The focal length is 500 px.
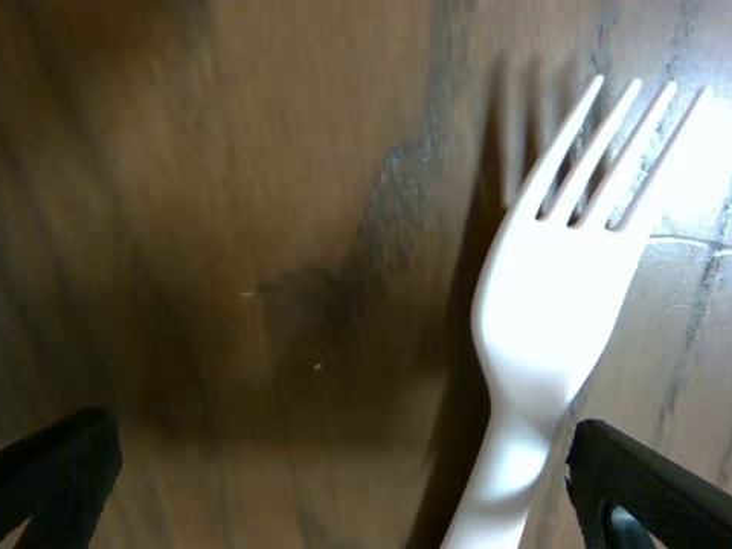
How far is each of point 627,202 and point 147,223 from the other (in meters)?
0.08

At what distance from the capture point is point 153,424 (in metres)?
0.10

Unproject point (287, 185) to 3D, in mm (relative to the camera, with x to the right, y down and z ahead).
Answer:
(-13, -15, 82)

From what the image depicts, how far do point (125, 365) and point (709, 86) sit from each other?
111 millimetres

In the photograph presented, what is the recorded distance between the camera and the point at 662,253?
88 millimetres

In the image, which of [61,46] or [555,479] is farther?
[555,479]

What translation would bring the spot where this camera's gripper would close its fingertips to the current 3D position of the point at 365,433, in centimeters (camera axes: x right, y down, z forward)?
(0.5, -0.2, 0.6)

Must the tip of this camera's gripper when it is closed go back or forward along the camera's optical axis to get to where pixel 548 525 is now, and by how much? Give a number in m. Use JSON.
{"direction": "forward", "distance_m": 0.017}

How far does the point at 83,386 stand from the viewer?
0.10 metres

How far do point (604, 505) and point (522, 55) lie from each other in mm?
75

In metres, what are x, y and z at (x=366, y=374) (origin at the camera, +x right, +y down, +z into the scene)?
(0.000, 0.019, 0.096)

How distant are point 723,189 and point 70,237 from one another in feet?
0.36

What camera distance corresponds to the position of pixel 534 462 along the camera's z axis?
97 millimetres

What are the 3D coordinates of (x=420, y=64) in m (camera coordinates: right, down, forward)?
(0.008, -0.032, 0.076)

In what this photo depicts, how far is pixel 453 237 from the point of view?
86mm

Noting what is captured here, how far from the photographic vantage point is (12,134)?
7.7cm

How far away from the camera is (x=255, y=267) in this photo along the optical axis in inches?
3.42

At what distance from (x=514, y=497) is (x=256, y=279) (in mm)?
66

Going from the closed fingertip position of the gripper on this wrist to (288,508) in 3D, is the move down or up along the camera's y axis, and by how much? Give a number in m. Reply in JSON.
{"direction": "down", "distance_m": 0.017}

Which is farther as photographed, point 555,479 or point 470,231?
point 555,479

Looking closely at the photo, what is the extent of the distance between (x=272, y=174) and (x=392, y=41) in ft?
0.09

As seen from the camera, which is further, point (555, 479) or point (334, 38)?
point (555, 479)

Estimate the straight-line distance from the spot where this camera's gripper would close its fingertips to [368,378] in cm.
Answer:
1.5

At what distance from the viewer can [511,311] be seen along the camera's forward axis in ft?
0.29

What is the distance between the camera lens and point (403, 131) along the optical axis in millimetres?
79
